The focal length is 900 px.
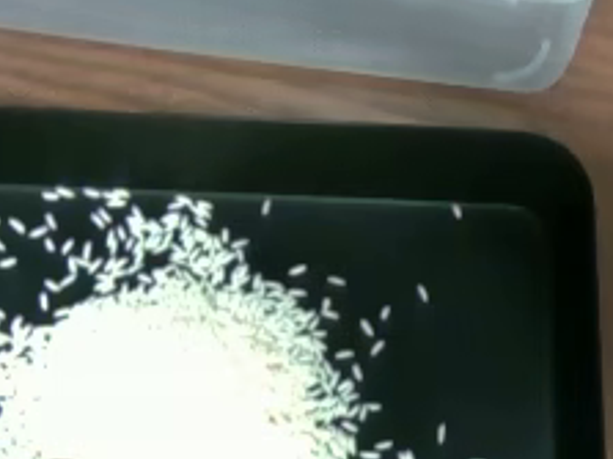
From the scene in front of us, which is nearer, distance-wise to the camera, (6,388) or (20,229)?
(6,388)

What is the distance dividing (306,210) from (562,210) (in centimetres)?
9.7

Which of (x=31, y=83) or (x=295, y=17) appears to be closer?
(x=295, y=17)

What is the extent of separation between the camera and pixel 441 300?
0.332 meters

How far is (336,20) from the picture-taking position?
0.344 meters

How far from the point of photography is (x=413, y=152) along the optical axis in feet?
1.101

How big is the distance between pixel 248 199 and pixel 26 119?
78 millimetres

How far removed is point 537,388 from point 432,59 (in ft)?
0.445

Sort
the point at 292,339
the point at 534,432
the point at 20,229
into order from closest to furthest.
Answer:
the point at 534,432, the point at 292,339, the point at 20,229

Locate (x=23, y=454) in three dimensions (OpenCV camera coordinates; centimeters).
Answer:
(-9.2, 7.6, 32.3)

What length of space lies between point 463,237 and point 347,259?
4.4cm

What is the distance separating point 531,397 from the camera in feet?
1.028

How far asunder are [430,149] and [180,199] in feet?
0.315

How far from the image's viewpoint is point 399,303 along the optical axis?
1.092 ft

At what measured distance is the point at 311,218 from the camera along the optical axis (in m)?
0.351

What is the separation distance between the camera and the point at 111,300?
0.344 metres

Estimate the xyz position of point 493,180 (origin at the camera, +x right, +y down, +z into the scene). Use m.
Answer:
(0.071, -0.019, 0.338)

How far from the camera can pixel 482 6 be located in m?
0.318

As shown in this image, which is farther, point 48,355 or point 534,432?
point 48,355

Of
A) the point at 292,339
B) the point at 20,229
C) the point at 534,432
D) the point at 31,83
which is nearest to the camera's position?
the point at 534,432

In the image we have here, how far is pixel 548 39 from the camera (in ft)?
1.085

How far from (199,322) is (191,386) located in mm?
23

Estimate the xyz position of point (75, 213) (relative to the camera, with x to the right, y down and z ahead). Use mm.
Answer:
(-81, -5, 360)
